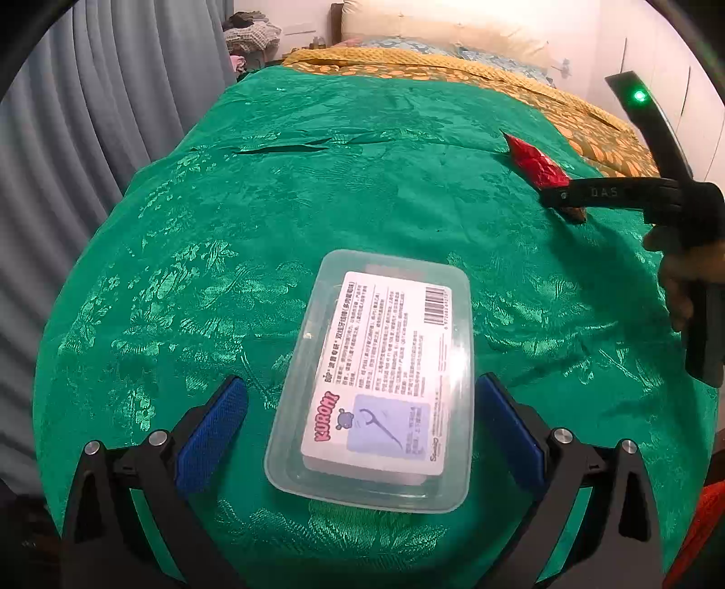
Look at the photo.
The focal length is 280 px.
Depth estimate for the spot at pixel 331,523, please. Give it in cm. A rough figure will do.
8 centimeters.
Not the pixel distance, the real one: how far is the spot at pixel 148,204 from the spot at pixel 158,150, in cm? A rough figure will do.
129 centimeters.
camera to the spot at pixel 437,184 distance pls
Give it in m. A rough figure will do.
0.20 meters.
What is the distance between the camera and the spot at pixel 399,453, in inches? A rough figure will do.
3 inches.
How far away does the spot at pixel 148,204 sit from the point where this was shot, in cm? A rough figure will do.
20 centimeters.
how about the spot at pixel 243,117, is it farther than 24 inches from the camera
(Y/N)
N.
